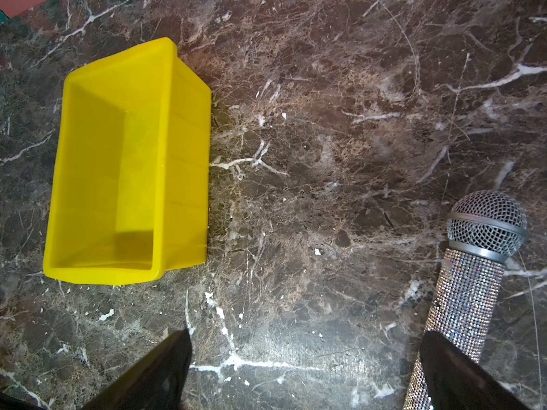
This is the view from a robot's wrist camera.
Operator: So how far away from us is the bin in this picture? Answer in meters.
Robot: about 0.252 m
Operator: So how far away from us is the glittery microphone in this picture? Answer in meters.
Robot: about 0.166 m
Operator: I'm curious how wide the bin is. Answer in meters.
Robot: about 0.174 m
